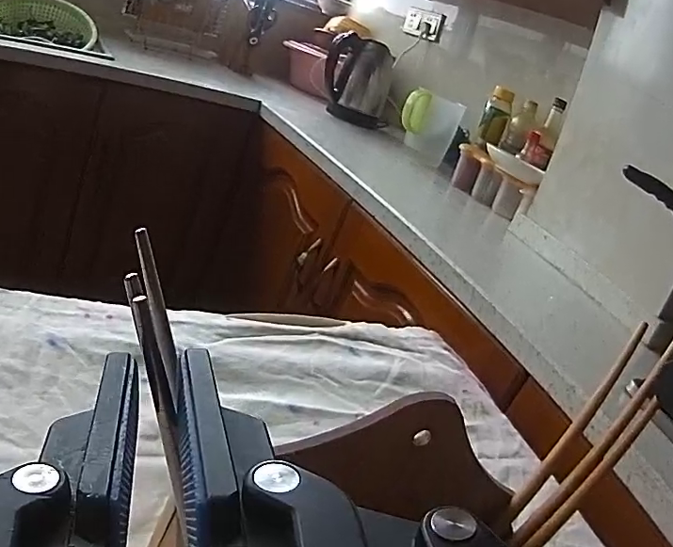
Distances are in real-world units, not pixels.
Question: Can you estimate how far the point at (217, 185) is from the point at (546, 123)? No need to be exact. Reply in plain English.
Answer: Best guess: 0.8 metres.

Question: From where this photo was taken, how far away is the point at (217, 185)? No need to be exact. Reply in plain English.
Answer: Close to 1.3 metres.

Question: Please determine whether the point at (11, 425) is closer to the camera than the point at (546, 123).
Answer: Yes.

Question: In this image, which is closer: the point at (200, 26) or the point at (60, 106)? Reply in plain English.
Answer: The point at (60, 106) is in front.

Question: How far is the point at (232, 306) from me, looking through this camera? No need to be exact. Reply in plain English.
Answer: Depth: 1.3 metres.

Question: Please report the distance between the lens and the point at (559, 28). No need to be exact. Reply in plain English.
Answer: The camera is 1.3 metres from the point at (559, 28).

